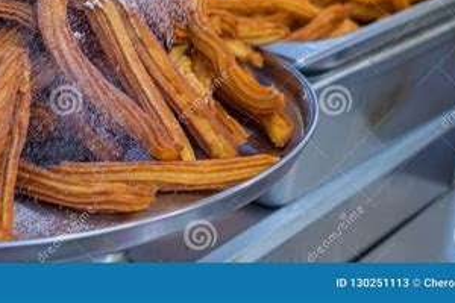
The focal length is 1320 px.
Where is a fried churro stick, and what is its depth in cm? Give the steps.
Pixel: (170, 171)
Opposite edges: (55, 171), (276, 159)
Apparent size = √((276 − 55)² + (171 − 159)²) = 221 px
Real size ≈ 14.6 cm
Distance = focal length × real size ÷ apparent size = 1320 × 14.6 ÷ 221 = 87.2 cm
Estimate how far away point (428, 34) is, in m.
1.258
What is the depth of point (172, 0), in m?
0.972
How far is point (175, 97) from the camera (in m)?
0.911
